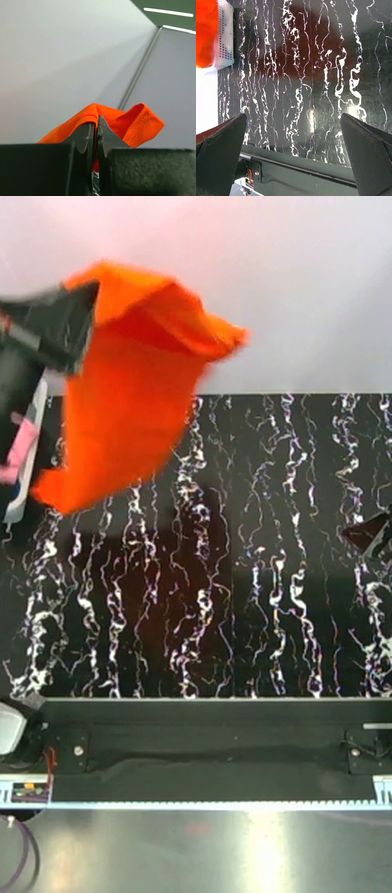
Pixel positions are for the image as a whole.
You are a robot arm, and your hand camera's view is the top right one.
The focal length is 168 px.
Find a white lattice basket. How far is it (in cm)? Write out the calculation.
Pixel: (225, 34)
Edge pixels: (223, 68), (225, 0)
Size in the image = √((225 - 223)² + (68 - 0)²) = 68 px
Actual size ≈ 29.3 cm
Distance = focal length · actual size / size in the image = 168 · 29.3 / 68 = 72.4 cm
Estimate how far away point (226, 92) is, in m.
0.786
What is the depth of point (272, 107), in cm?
57.2
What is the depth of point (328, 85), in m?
0.434
